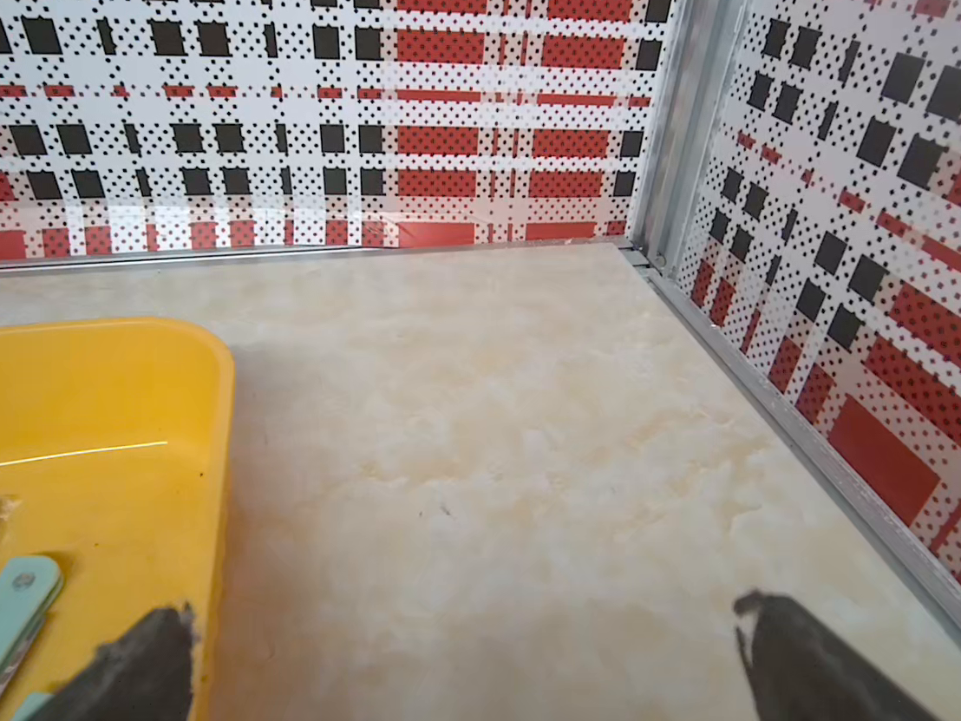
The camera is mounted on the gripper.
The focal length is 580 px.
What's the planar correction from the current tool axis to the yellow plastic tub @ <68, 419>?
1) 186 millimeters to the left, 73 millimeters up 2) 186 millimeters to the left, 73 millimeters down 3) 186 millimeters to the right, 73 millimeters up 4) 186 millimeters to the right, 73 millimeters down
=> 2
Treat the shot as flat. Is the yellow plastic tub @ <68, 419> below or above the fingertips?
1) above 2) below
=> 1
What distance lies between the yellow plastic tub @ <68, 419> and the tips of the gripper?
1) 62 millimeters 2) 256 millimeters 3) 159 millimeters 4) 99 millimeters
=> 2
